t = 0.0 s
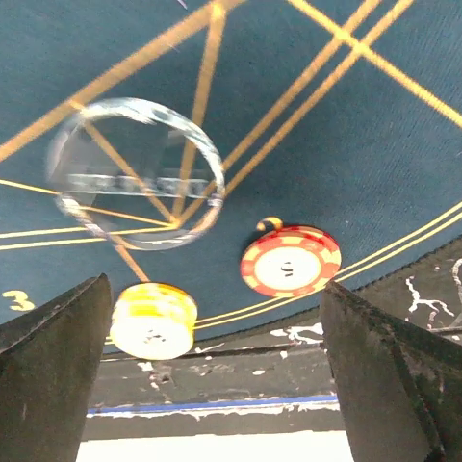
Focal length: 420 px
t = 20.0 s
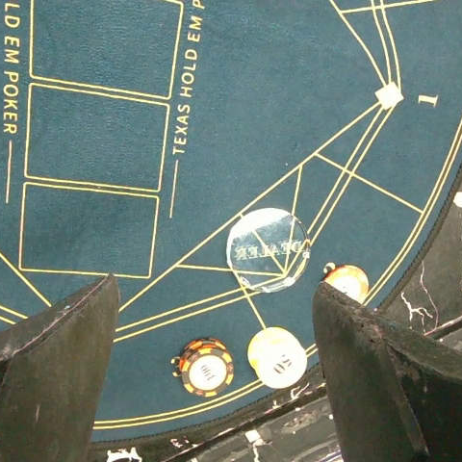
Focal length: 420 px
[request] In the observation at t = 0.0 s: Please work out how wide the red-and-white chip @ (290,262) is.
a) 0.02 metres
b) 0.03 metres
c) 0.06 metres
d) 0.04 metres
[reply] d)
